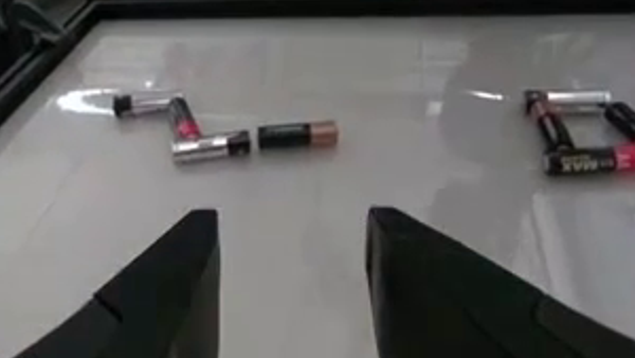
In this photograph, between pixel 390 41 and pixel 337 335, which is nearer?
pixel 337 335

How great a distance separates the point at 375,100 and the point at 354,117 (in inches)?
1.03

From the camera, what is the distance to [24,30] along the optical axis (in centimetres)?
56.6

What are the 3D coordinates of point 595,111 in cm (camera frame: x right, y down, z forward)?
(16.8, -4.3, 44.1)

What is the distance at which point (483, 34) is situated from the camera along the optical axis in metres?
0.547

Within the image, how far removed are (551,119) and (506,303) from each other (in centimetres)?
36.6

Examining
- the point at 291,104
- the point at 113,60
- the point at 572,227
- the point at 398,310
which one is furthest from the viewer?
the point at 113,60

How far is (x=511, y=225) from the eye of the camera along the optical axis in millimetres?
360

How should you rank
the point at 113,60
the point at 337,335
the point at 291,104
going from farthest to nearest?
the point at 113,60, the point at 291,104, the point at 337,335

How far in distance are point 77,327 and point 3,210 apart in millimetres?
352

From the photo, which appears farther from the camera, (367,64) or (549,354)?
(367,64)

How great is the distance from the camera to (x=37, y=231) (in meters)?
0.366

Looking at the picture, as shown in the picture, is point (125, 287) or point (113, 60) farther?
point (113, 60)

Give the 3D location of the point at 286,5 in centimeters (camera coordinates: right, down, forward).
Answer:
(-2.8, -15.3, 59.4)

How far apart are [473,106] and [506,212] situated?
10.9 cm

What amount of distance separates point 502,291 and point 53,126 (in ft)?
1.423

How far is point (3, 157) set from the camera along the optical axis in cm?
42.8

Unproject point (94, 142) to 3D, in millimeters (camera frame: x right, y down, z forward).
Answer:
(-148, -24, 438)

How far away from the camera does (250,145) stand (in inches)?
16.54

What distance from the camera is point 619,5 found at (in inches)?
22.27

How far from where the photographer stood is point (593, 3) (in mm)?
566

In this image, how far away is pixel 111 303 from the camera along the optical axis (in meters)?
0.072

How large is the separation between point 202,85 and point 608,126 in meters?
0.268
